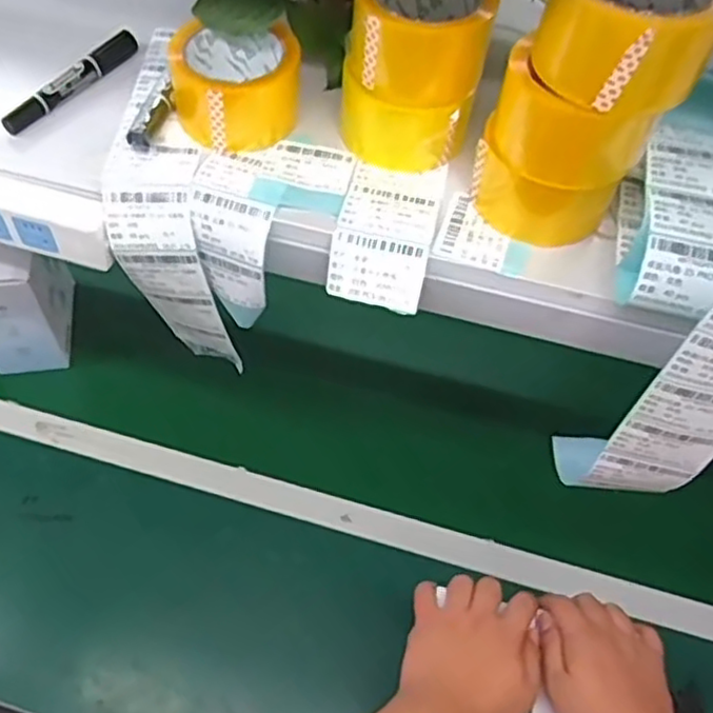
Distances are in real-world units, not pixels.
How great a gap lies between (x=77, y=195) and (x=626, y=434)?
460 millimetres

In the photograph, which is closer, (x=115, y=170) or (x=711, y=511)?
(x=115, y=170)

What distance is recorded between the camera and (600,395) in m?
0.957

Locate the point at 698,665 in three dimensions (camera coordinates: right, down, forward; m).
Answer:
(0.392, 0.355, 0.830)

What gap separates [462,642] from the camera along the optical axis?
59.8 centimetres

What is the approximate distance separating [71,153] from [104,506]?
18.10 inches

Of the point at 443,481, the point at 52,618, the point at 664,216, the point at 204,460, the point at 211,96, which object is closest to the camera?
the point at 664,216

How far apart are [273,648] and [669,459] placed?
0.487 meters

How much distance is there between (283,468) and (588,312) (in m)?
0.557

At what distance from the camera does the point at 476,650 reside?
1.947 feet

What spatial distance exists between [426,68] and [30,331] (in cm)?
64.0

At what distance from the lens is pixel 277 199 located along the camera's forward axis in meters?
0.546

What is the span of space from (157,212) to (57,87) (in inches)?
5.96

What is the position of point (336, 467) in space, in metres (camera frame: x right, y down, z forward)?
(-0.029, 0.156, 0.997)

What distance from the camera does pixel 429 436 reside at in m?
1.013

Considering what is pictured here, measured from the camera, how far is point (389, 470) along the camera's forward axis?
100.6 centimetres

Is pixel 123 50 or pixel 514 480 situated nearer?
pixel 123 50

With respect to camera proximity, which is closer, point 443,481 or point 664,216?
point 664,216

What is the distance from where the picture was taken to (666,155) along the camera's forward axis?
0.534m

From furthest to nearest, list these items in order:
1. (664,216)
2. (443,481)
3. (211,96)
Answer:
(443,481)
(211,96)
(664,216)

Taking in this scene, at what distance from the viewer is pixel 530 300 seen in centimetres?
52.8

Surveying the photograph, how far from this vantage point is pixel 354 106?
0.567 meters

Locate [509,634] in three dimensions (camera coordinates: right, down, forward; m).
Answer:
(0.130, 0.239, 0.609)
